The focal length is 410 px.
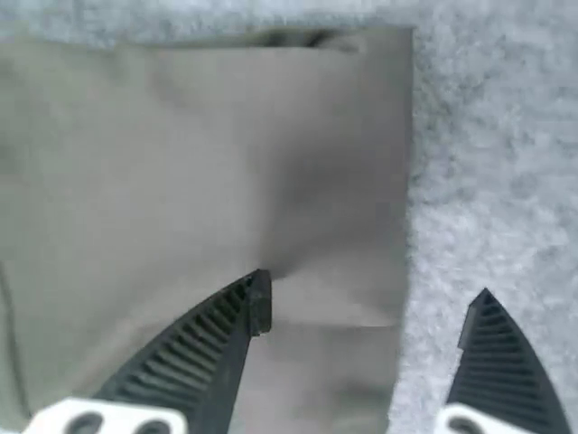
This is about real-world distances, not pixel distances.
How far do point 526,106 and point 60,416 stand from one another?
15.0 centimetres

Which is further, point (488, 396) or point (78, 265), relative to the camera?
point (78, 265)

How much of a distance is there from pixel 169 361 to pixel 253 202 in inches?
2.41

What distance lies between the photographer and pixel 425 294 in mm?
160

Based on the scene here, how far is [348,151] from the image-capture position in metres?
0.132

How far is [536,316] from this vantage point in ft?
0.529

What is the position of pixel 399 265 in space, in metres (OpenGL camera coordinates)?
(0.038, -0.018, -0.154)

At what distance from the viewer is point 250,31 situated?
13.1 cm

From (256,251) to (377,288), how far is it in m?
0.050

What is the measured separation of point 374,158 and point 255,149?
0.130ft

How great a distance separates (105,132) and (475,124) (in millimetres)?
122

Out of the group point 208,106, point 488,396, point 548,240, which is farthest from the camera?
point 548,240

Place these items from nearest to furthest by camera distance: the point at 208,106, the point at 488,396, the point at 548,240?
the point at 488,396 → the point at 208,106 → the point at 548,240

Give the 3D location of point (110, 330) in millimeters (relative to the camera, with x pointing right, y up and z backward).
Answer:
(-68, -41, -147)

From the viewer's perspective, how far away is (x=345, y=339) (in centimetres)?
16.3

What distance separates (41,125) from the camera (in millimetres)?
131

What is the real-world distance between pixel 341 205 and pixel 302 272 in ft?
0.091

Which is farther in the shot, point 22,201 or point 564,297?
point 564,297

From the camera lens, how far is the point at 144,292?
0.472ft

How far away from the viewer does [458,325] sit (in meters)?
0.164

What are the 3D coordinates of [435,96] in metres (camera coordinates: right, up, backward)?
(0.045, 0.040, -0.135)

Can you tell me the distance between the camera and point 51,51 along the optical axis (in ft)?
0.440

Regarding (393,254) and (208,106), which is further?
(393,254)
